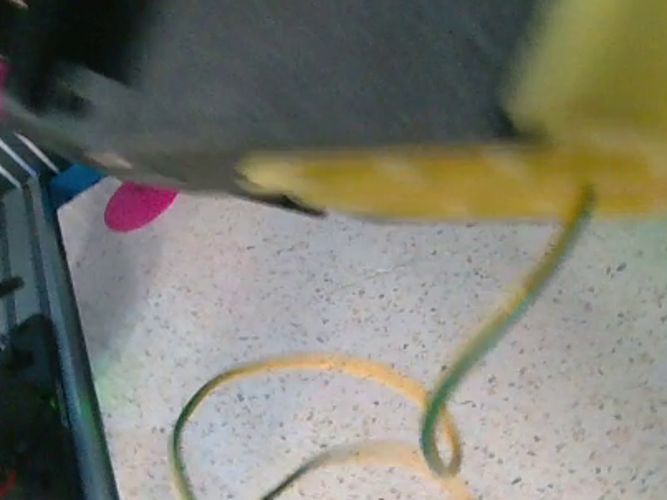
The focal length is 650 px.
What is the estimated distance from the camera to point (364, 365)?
1.158ft

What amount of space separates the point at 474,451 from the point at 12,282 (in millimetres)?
336

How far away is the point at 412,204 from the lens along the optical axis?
0.213 feet

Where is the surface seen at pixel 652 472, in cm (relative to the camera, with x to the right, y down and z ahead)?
(13.4, 9.3, 25.1)

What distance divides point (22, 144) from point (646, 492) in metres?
0.621

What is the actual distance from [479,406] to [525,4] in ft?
0.939

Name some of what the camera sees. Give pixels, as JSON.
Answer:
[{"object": "thin yellow-tan cable", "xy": [313, 366]}]

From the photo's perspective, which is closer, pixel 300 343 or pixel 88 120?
pixel 88 120

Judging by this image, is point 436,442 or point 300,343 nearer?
point 436,442

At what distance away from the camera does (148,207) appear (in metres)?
0.547

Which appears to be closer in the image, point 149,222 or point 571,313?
point 571,313

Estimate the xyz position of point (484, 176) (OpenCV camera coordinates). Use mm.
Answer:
(12, -6, 52)

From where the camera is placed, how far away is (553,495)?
10.38 inches

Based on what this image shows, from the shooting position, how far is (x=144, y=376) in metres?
0.424

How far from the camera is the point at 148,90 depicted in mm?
63

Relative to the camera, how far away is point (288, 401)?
36.0 cm

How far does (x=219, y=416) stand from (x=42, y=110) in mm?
325

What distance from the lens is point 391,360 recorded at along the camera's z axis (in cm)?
34.8
